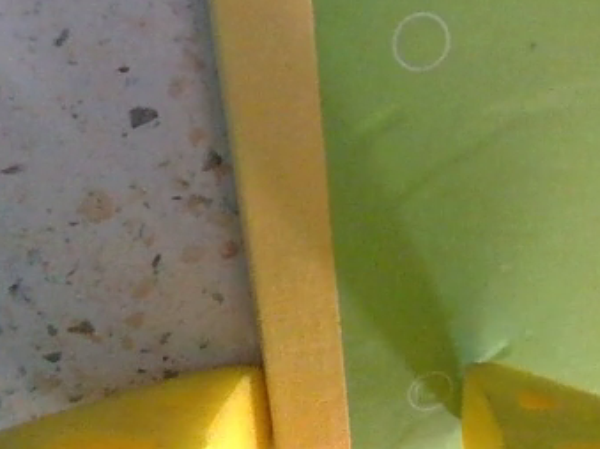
The depth of the spot at pixel (4,200) is 75 millimeters.
The depth of the spot at pixel (96,342) is 85 millimeters.
The depth of the spot at pixel (230,405) is 81 millimeters.
The depth of the spot at pixel (151,94) is 73 millimeters.
The depth of the spot at pixel (110,159) is 76 millimeters.
The depth of the spot at pixel (514,39) is 73 millimeters.
The distance from the camera to the spot at pixel (379,400) comes out to 92 millimeters.
